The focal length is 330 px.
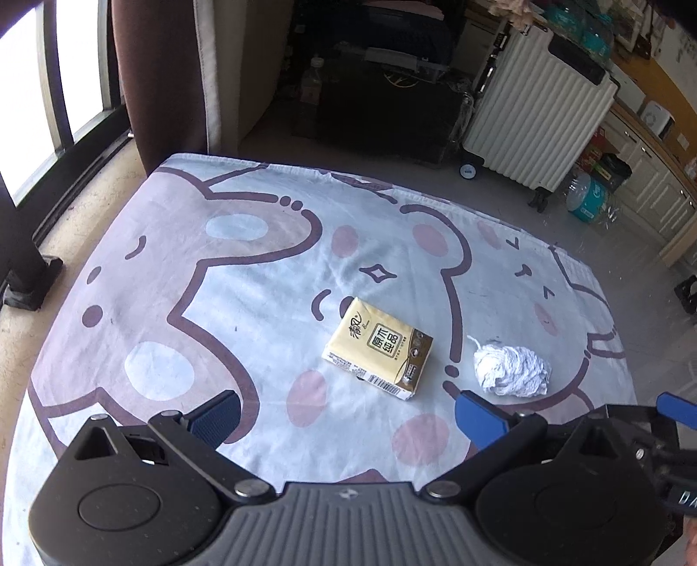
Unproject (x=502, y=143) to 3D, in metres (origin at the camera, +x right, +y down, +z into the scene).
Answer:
(0.436, -0.490, 0.743)

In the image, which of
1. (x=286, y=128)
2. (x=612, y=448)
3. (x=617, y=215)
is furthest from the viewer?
(x=617, y=215)

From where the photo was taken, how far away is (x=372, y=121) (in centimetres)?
68.4

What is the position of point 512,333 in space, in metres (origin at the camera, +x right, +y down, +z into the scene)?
(0.180, 0.017, 0.320)

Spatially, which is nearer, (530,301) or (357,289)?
(357,289)

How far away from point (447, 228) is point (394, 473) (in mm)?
293

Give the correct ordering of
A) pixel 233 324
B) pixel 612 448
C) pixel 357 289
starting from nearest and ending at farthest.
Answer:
1. pixel 612 448
2. pixel 233 324
3. pixel 357 289

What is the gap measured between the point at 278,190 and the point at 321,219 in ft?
0.214

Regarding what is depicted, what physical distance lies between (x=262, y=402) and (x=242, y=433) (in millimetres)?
28

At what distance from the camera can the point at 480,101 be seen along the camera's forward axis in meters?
0.669

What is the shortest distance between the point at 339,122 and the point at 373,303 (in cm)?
60.6

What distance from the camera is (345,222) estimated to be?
1.142 feet

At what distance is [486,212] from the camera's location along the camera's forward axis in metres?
0.771

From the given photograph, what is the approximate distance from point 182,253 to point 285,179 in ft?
0.513

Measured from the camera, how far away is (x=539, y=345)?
32.2cm

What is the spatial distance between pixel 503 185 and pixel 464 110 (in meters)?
0.325

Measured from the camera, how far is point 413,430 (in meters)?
0.239

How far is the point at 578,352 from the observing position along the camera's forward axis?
0.335m

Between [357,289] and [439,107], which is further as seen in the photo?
[439,107]

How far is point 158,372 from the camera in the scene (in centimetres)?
22.0

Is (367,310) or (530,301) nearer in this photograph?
(367,310)

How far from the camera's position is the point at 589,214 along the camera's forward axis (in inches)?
35.64

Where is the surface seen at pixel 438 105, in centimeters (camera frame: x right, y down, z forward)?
(22.0, -51.5, 64.2)
